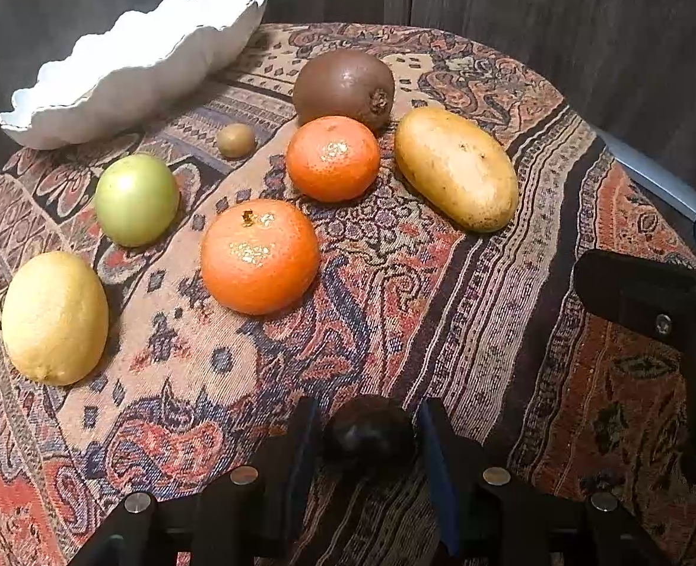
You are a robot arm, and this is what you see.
Where along the depth axis is the point at (321,266), counting from the camera? No need to be exact.
~16cm.

Where along the depth axis is the point at (187,268), counting from the camera? No need to be exact.
~17cm.

Where along the depth axis is the point at (495,32), counting from the camera? No need to be exact.
~30cm.

Where along the depth axis is the point at (468,423), counting from the camera? No need to be exact.
~12cm.

